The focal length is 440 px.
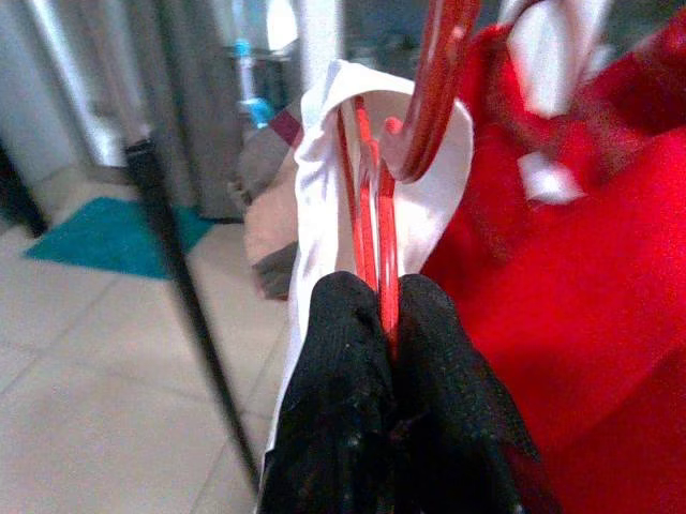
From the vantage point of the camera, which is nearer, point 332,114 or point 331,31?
point 332,114

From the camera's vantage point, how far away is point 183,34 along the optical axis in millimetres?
999

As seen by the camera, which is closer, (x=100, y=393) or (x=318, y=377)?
(x=318, y=377)

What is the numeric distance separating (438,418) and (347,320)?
0.070 ft

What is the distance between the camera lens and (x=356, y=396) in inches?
2.40

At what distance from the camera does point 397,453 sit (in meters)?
0.063

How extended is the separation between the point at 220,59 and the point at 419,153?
3.531ft

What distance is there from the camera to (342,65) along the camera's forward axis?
0.470 feet

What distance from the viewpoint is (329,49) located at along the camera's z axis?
0.673m

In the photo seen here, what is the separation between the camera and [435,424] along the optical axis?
0.062 meters

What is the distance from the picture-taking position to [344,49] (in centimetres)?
68.4

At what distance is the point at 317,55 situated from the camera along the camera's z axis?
0.676 meters

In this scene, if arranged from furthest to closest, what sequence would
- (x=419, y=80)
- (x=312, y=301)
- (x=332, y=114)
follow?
(x=332, y=114)
(x=312, y=301)
(x=419, y=80)

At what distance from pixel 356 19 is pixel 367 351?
2.319 ft

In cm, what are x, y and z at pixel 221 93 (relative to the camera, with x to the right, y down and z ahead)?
(-28.9, -38.0, 105.8)

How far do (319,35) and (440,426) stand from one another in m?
0.700

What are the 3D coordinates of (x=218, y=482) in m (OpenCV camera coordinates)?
(-0.222, 0.425, 0.789)
